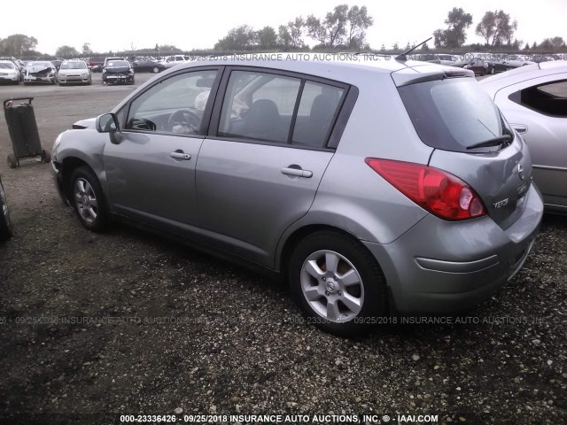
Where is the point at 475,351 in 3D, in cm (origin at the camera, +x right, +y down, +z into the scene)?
(116, 85, 280)

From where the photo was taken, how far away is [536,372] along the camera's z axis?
2584 mm

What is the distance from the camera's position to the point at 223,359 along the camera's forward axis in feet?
9.07

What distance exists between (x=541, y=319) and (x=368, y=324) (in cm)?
128

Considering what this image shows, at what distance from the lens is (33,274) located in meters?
3.83

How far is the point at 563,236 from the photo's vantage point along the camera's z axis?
4.43 meters

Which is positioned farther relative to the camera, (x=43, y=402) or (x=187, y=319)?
(x=187, y=319)

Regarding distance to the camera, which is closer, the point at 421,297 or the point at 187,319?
the point at 421,297

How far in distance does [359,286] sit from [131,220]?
237cm

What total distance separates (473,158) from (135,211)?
2.85 m

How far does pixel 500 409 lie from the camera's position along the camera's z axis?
2334 millimetres

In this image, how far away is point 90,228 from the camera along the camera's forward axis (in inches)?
185

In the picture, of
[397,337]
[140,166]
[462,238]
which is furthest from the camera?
[140,166]

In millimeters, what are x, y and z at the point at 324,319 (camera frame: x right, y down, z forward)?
(263, 681, 2938)

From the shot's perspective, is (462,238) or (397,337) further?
(397,337)

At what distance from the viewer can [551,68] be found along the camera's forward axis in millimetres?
4652

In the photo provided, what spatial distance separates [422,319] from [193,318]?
1.54 meters

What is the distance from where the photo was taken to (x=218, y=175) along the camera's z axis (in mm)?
3268

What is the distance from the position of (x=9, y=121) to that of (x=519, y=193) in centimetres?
773

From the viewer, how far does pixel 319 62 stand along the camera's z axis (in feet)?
9.77

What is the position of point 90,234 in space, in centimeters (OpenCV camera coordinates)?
(-196, 22, 469)

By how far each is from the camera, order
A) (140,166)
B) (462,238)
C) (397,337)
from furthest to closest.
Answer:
(140,166) > (397,337) > (462,238)

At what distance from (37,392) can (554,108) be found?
219 inches
